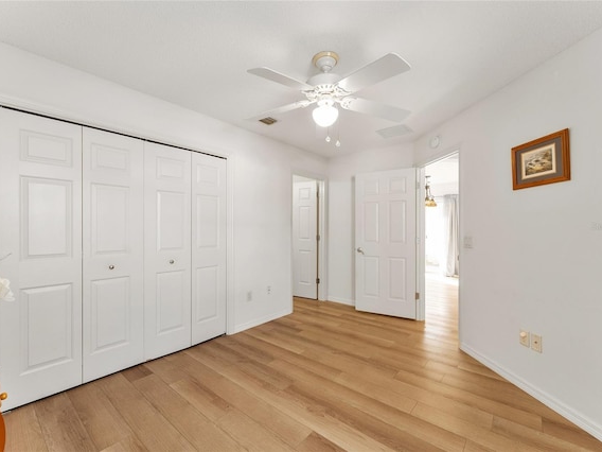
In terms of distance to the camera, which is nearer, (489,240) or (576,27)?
(576,27)

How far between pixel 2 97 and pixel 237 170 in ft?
6.43

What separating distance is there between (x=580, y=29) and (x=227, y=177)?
9.79 feet

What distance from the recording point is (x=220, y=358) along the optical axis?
8.50ft

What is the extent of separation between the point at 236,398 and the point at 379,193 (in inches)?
124

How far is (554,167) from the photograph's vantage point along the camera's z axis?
199 cm

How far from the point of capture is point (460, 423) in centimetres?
177

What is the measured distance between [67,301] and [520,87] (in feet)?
12.9

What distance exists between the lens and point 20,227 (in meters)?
1.82

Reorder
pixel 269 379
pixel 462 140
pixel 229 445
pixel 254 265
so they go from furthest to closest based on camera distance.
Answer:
pixel 254 265
pixel 462 140
pixel 269 379
pixel 229 445

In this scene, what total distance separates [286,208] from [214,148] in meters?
1.35

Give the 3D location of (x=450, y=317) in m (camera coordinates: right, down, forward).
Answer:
(2.07, 1.27, 3.89)

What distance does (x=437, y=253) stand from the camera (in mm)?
7736

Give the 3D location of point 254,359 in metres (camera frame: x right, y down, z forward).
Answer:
(-0.44, 1.26, 2.58)

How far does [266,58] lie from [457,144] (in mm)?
2221

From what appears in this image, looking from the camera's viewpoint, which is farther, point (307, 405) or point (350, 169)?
point (350, 169)

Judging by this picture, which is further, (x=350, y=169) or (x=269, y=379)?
(x=350, y=169)

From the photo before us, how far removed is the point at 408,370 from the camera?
242cm

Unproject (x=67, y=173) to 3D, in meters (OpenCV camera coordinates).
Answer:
(-1.78, -0.40, 2.01)

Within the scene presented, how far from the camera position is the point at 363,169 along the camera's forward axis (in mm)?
4371

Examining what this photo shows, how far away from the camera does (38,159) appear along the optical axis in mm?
1889

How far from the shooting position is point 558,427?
1770 mm

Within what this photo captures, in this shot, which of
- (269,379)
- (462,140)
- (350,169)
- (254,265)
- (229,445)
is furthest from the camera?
(350,169)
